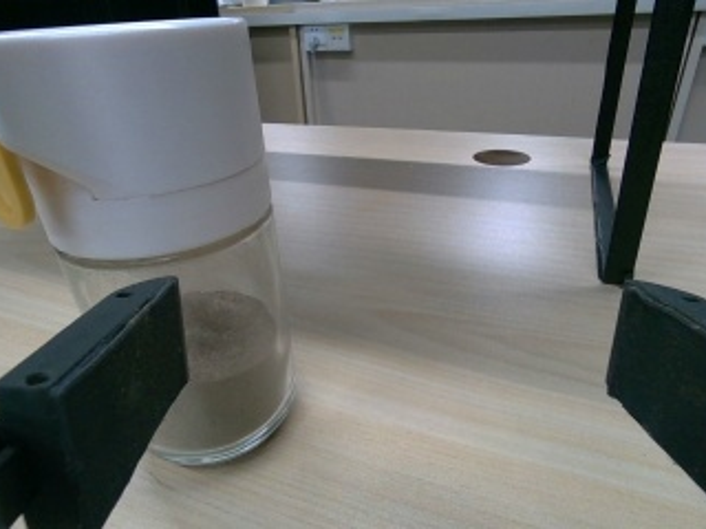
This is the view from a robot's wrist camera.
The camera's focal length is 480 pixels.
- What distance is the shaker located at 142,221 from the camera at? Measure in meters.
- 0.129 m
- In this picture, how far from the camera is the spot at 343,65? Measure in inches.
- 59.7 in
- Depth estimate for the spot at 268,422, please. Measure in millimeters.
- 188 mm
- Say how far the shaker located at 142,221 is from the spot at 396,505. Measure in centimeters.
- 12.7 cm
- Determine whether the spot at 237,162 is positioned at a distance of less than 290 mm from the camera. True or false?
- true
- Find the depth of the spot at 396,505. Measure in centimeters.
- 16.9 cm
